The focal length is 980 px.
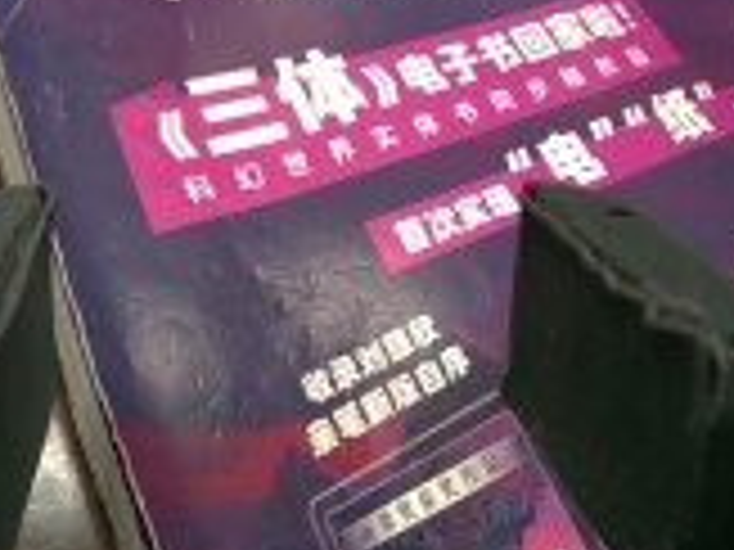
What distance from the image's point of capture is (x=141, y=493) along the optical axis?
0.127m

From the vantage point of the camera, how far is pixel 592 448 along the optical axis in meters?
0.091

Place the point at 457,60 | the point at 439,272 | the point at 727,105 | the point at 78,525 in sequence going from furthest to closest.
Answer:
the point at 727,105
the point at 457,60
the point at 439,272
the point at 78,525

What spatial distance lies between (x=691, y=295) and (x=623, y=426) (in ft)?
0.040

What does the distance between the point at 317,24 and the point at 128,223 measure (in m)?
0.061

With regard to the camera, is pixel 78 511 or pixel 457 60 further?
pixel 457 60

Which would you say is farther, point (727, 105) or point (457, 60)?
point (727, 105)

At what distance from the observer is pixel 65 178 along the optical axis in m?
0.143

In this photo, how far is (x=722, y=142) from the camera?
0.685 ft

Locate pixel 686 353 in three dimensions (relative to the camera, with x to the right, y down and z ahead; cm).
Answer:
(2.3, 0.6, 7.7)

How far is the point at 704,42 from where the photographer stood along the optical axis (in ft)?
0.731

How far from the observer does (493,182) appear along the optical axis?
0.179m

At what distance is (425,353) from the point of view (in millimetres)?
155

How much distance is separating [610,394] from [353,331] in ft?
0.227

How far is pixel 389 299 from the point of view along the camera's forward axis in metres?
0.158

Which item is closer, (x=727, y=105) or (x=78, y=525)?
(x=78, y=525)

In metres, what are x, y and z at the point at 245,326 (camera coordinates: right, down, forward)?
(-0.018, 0.008, 0.145)

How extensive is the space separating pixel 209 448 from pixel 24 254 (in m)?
0.056

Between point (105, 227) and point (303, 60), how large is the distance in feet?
0.179

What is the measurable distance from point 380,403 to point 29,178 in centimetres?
6.2

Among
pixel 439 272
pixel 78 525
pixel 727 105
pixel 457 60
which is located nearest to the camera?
pixel 78 525

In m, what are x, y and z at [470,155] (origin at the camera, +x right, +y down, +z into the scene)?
(0.018, -0.022, 0.180)

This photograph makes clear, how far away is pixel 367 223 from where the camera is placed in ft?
0.537
